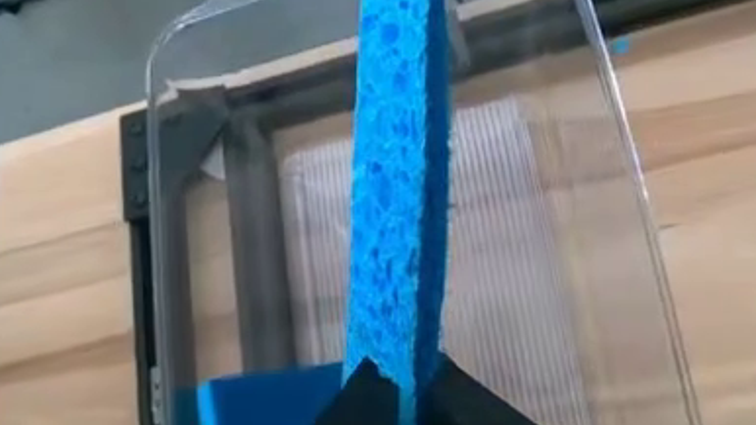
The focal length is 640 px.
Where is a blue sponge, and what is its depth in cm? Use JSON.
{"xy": [400, 163], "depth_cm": 9.8}
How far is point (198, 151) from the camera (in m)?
0.32
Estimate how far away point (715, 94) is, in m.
0.28
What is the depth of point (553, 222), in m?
0.28
